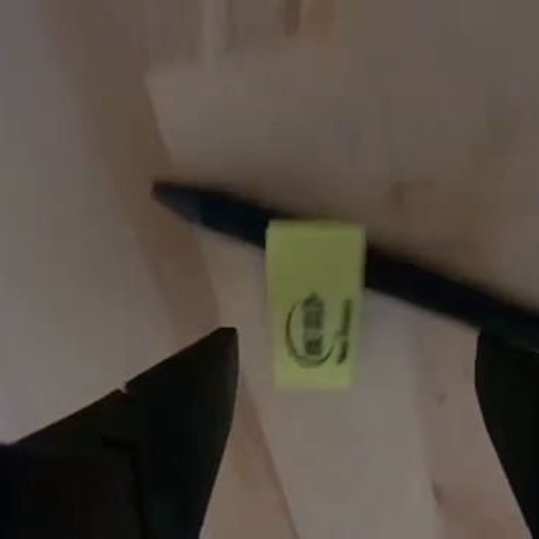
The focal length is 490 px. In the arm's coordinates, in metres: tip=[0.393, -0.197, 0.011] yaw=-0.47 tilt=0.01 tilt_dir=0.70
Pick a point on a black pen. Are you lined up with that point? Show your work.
Black pen: pixel (439, 292)
Going straight down, the gripper lands at: (361, 333)
Gap right in the image ≈ 0.021 m
Gap up in the image ≈ 0.008 m
Image right, in the arm's axes = (cos(yaw), sin(yaw)) = (cos(-0.47), sin(-0.47)) = (0.892, -0.453)
Image up, in the arm's axes = (-sin(yaw), cos(yaw)) = (0.453, 0.892)
Move = gap right × image right + gap up × image up = 0.021 × (0.892, -0.453) + 0.008 × (0.453, 0.892) = (0.022, -0.002) m
New position = tip + move = (0.393, -0.197) + (0.022, -0.002) = (0.415, -0.199) m
Length of the move = √(0.022² + (-0.002)²) = 0.022 m
Lined up (within 0.02 m)? 0.022 ≥ 0.02, so no
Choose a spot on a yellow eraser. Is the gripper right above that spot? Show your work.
Yellow eraser: pixel (316, 306)
Going straight down, the gripper lands at: (361, 333)
Gap right in the image ≈ -0.011 m
Gap up in the image ≈ 0.008 m
Image right, in the arm's axes = (cos(yaw), sin(yaw)) = (cos(-0.47), sin(-0.47)) = (0.892, -0.453)
Image up, in the arm's axes = (-sin(yaw), cos(yaw)) = (0.453, 0.892)
Move = gap right × image right + gap up × image up = -0.011 × (0.892, -0.453) + 0.008 × (0.453, 0.892) = (-0.006, 0.012) m
New position = tip + move = (0.393, -0.197) + (-0.006, 0.012) = (0.387, -0.185) m
Length of the move = √((-0.006)² + 0.012²) = 0.013 m
Lined up (within 0.02 m)? 0.013 < 0.02, so yes
